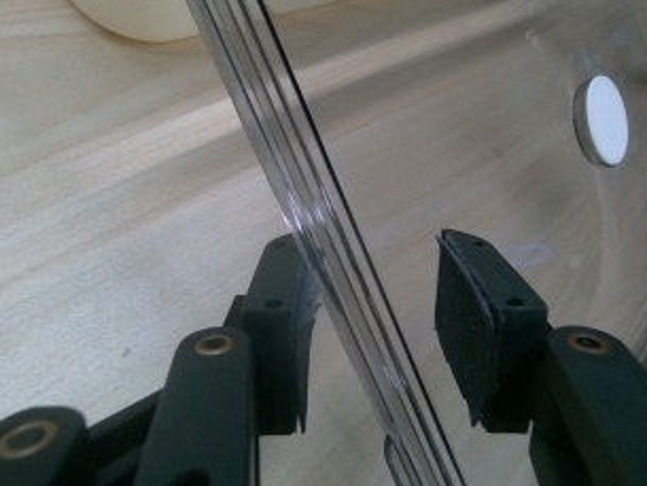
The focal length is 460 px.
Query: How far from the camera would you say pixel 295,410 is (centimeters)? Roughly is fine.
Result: 8 cm
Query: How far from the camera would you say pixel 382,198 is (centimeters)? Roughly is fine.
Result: 17 cm
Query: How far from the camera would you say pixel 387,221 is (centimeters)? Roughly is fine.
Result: 17 cm
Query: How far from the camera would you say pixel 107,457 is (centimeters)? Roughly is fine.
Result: 6 cm
